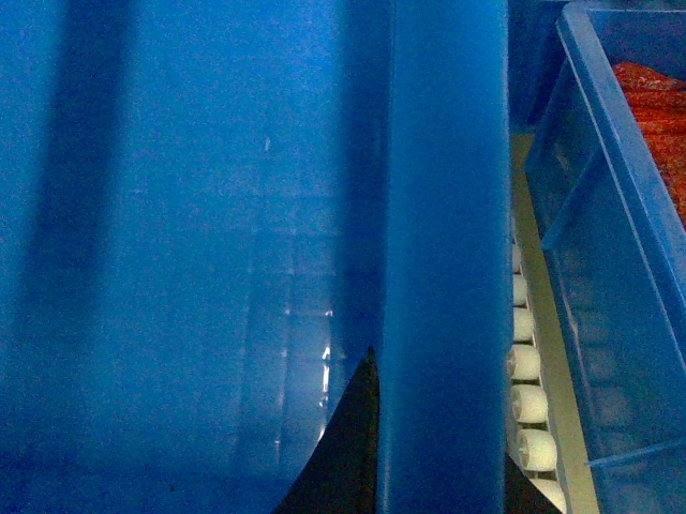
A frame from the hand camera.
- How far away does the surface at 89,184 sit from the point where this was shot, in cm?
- Depth: 23.2 centimetres.
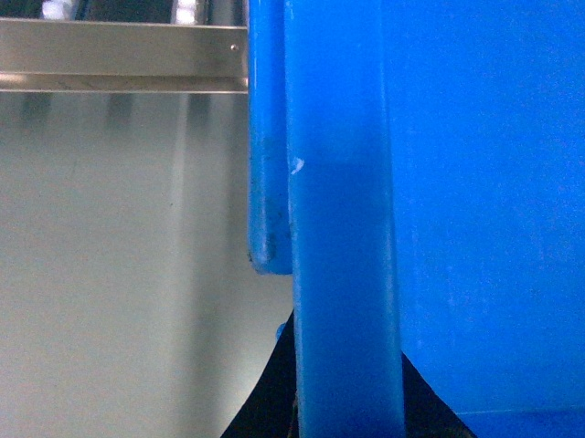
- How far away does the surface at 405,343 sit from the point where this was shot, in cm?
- Depth: 20.8 centimetres.
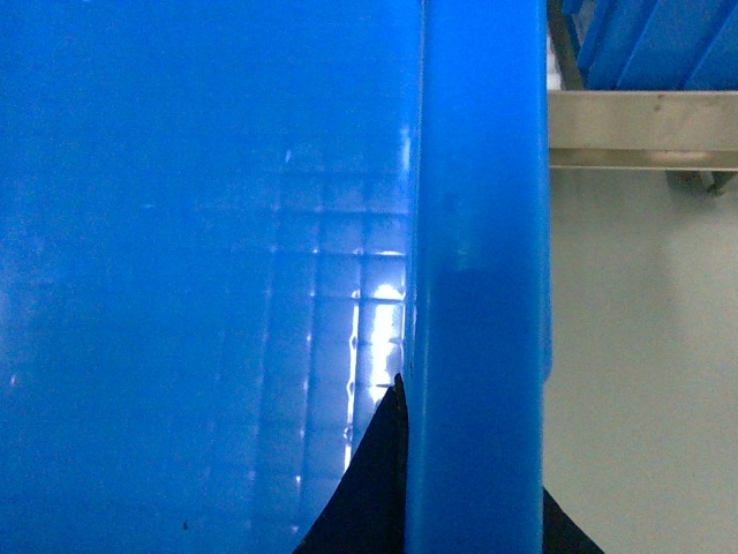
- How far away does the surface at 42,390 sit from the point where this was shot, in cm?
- Depth: 21.7 centimetres.
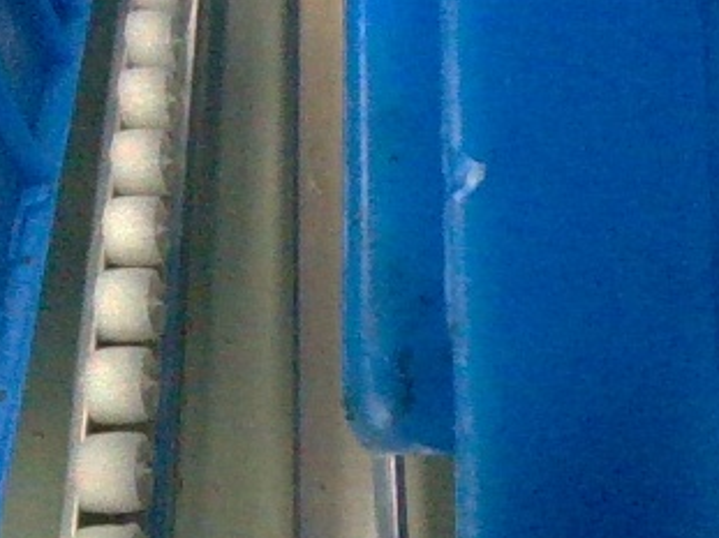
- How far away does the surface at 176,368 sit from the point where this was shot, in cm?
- Depth: 37.4 centimetres.
